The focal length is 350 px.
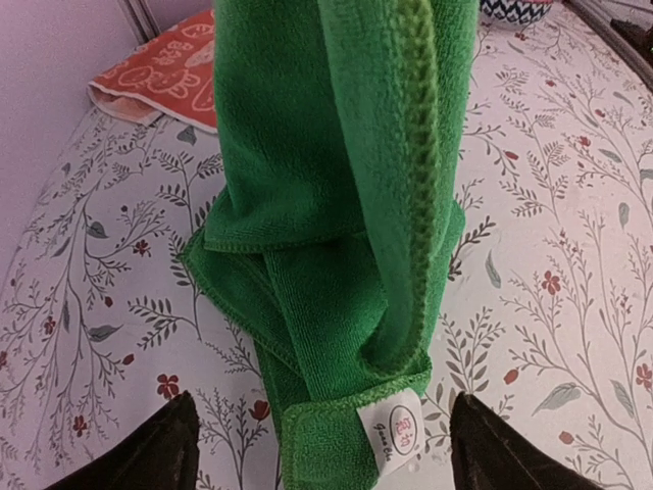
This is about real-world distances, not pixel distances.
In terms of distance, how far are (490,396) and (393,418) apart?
6.8cm

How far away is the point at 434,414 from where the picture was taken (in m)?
0.154

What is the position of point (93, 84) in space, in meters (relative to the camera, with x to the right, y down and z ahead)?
(-0.303, -0.205, 0.358)

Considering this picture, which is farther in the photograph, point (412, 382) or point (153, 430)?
point (412, 382)

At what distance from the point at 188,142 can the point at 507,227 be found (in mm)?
266

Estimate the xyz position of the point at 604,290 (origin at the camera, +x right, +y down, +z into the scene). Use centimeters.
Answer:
(17.4, 3.1, 16.6)

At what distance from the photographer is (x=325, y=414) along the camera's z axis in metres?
0.123

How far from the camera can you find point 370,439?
0.389 feet

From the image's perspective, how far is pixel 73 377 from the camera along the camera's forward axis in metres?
0.190

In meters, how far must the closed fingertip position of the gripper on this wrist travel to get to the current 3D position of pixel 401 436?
0.048

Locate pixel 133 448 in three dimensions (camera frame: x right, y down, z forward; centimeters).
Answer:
(-4.3, 4.7, 6.0)

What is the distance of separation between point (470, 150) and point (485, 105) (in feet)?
0.198

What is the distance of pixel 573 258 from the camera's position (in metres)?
0.181

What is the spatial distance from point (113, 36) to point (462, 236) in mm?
561

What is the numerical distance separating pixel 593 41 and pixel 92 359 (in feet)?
2.041

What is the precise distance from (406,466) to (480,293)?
0.102 meters

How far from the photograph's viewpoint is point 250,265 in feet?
0.622

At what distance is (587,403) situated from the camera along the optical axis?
0.451 ft

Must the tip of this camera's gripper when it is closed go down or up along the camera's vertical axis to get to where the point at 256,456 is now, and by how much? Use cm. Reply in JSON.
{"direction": "down", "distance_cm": 6.1}

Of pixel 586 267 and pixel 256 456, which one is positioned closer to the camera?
pixel 256 456

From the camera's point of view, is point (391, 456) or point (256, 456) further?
point (256, 456)

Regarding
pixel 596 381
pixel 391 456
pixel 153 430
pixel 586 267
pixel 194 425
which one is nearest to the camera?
pixel 153 430

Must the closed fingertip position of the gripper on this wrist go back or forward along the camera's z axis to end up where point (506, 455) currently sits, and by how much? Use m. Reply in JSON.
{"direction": "back", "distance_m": 0.035}

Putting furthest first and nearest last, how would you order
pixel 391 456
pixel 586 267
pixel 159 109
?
pixel 159 109
pixel 586 267
pixel 391 456

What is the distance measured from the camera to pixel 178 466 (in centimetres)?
7.8

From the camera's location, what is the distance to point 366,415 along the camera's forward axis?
0.121 meters

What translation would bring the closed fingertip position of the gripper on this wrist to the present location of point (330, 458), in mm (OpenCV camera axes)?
(2, 36, 27)
